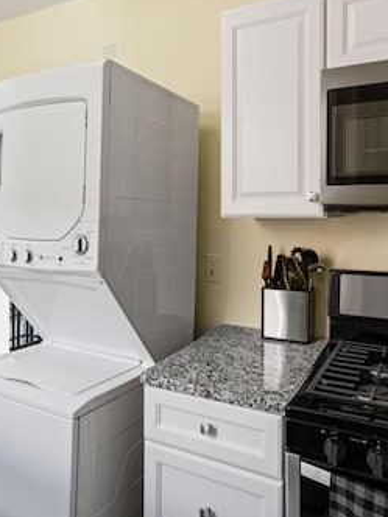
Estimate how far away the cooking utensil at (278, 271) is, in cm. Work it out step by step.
Edges: (278, 254), (279, 289)
Physical span ≈ 14.2 cm
Apparent span = √((279 − 278)² + (289 − 254)²) = 35 px
Focal length ≈ 450 px
Depth = focal length × physical span / apparent span = 450 × 14.2 / 35 = 182.6 cm
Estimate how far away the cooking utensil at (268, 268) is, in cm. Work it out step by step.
Edges: (270, 244), (265, 287)
Physical span ≈ 17.8 cm
Apparent span = √((270 − 265)² + (287 − 244)²) = 43 px
Depth = focal length × physical span / apparent span = 450 × 17.8 / 43 = 186.3 cm
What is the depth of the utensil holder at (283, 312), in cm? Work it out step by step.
Edges: (286, 289), (286, 342)
Physical span ≈ 20.8 cm
Apparent span = 342 − 289 = 53 px
Depth = focal length × physical span / apparent span = 450 × 20.8 / 53 = 176.6 cm
